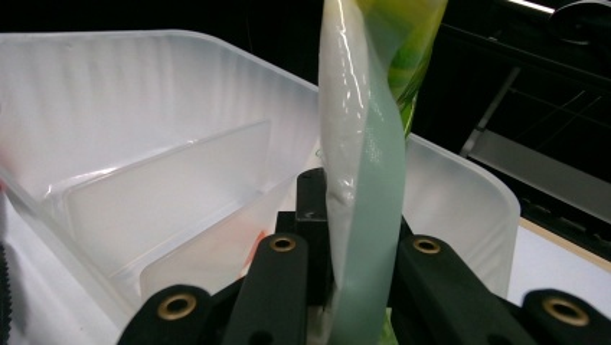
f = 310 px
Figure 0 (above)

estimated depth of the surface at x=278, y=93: 21 cm
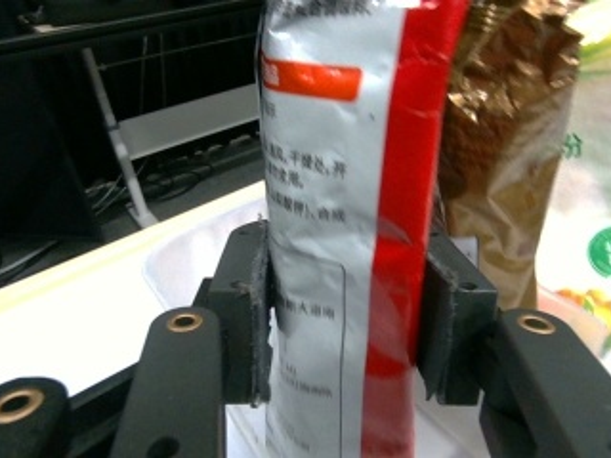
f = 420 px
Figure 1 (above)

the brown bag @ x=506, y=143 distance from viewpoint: 10 cm
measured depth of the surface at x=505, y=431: 7 cm
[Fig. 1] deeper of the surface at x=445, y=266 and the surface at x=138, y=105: the surface at x=138, y=105
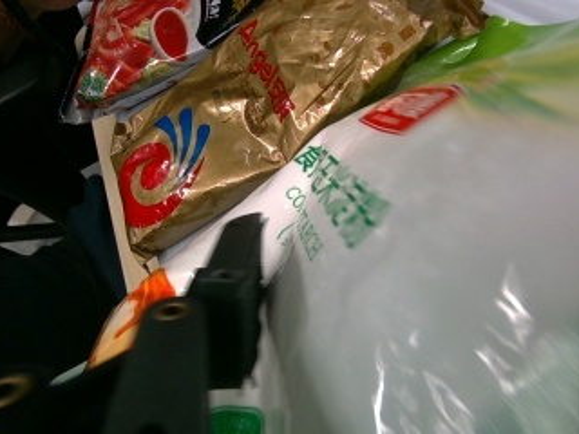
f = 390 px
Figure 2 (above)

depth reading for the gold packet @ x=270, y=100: 17 cm
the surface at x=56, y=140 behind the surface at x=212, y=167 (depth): 25 cm
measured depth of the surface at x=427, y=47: 15 cm
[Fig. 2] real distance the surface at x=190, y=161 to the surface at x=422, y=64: 11 cm
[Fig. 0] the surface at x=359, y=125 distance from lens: 7 cm
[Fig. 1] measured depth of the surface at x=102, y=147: 146 cm
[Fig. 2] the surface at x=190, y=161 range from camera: 18 cm
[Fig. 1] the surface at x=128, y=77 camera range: 153 cm
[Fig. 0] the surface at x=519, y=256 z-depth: 26 cm
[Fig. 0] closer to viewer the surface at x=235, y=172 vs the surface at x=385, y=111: the surface at x=385, y=111
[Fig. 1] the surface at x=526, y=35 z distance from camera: 9 cm
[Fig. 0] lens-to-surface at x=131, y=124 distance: 22 cm
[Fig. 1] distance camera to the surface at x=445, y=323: 7 cm
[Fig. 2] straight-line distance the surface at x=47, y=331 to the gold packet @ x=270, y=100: 23 cm
